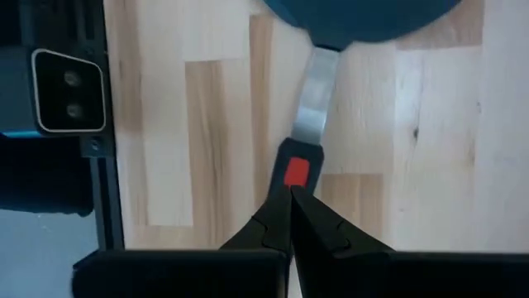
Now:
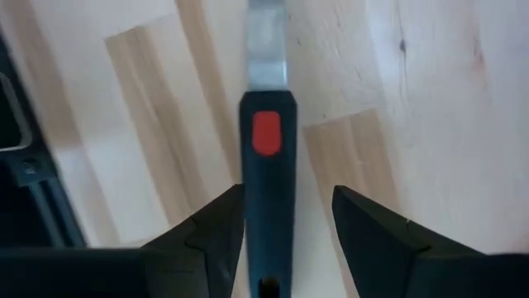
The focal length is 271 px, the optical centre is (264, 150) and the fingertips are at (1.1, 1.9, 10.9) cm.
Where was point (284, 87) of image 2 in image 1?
[318, 142]
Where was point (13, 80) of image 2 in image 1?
[105, 74]
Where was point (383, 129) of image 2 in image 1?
[384, 190]
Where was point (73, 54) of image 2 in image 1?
[156, 65]
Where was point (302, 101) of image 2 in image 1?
[327, 156]
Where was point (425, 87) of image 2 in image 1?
[424, 168]
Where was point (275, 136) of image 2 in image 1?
[303, 177]
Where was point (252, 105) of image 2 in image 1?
[290, 149]
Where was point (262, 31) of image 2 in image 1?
[314, 93]
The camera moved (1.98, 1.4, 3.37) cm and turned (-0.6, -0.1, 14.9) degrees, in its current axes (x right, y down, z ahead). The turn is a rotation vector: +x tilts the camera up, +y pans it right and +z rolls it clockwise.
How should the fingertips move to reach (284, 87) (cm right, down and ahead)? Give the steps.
In image 1: (318, 142)
Lens distortion: small
Without the rotation = (318, 142) rotated by (0.6, 0.1, -14.9) degrees = (314, 125)
Parallax in y = 125 - 87 = 38 px
Pixels from centre = 125 - 150 = -25 px
Depth = (focal length · move down - pixels from centre · move ahead) / parallax = (271 · 1.4 - (-25) · 3.37) / 38 = (379.4 - (-84.25)) / 38 = 463.65 / 38 = 12.2 cm
Right of the camera = (x - centre x) · depth / focal length = (284 - 264) · 12.2 / 271 = 0.9 cm
Down from the camera = (y - centre y) · depth / focal length = (87 - 150) · 12.2 / 271 = -2.8 cm
From the fingertips = (right, down, depth) - fingertips = (0.9, -2.8, 12.2) - (1.1, 1.9, 10.9) = (-0.2, -4.7, 1.3) cm
Is that point where the fingertips would close? no
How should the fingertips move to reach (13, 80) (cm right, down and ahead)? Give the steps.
In image 1: (105, 74)
Lens distortion: small
Without the rotation = (105, 74) rotated by (0.6, 0.1, -14.9) degrees = (91, 115)
Parallax in x = 91 - 13 = 78 px
Pixels from centre = 91 - 264 = -173 px
Depth = (focal length · move right - pixels from centre · move ahead) / parallax = (271 · 1.98 - (-173) · 3.37) / 78 = (536.58 - (-583.01)) / 78 = 1119.59 / 78 = 14.4 cm
Right of the camera ≈ -13.5 cm
Down from the camera ≈ -3.7 cm
From the fingertips = (right, down, depth) - fingertips = (-13.5, -3.7, 14.4) - (1.1, 1.9, 10.9) = (-14.6, -5.6, 3.5) cm
Is that point where the fingertips would close? no
